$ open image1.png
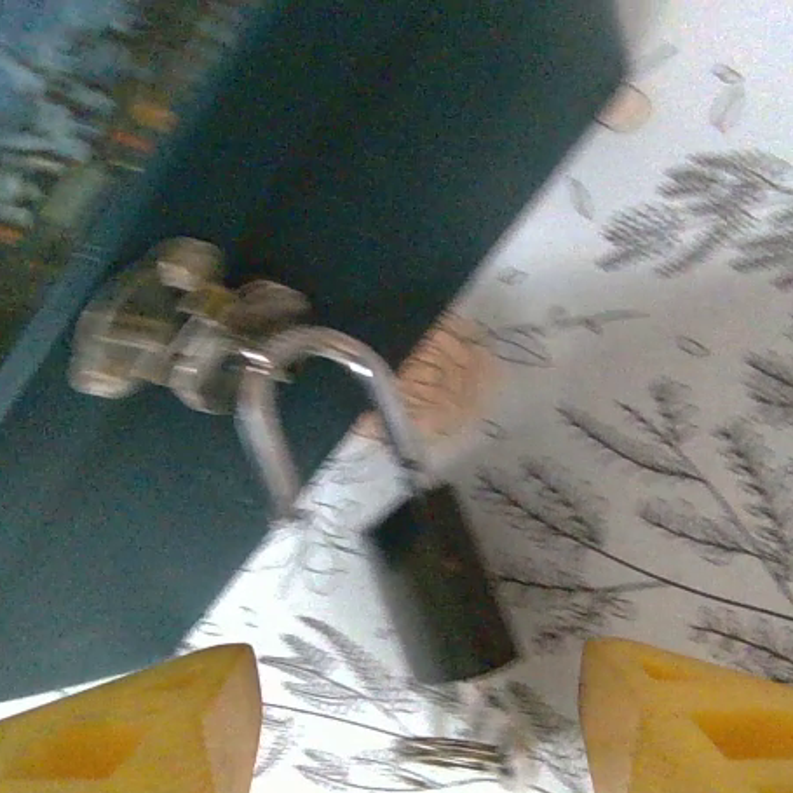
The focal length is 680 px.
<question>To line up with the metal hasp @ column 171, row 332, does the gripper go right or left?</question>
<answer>left</answer>
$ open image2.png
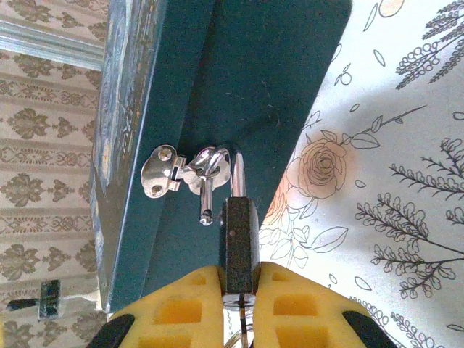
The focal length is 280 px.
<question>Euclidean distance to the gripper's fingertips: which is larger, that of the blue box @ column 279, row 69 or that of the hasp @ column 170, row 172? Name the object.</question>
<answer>the blue box</answer>
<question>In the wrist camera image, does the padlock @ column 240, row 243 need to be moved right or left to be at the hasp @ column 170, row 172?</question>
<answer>left</answer>
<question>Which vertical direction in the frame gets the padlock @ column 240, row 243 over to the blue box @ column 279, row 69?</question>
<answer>up</answer>
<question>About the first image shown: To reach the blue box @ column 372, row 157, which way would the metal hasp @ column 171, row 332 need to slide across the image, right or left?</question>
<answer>right</answer>
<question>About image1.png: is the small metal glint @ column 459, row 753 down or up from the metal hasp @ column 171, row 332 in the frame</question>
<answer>down</answer>
